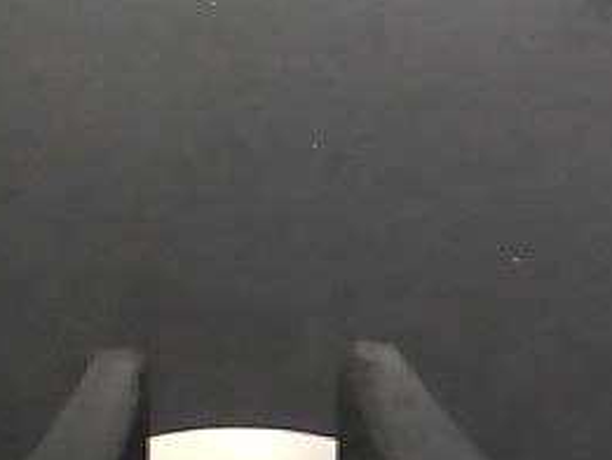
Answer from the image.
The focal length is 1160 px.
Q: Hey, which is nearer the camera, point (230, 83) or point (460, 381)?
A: point (460, 381)
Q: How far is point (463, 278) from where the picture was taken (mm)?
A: 503
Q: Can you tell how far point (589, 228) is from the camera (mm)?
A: 536
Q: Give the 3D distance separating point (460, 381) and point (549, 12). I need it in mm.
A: 334
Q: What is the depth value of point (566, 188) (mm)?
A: 561
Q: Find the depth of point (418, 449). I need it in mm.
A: 100
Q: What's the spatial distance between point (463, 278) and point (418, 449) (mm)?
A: 407
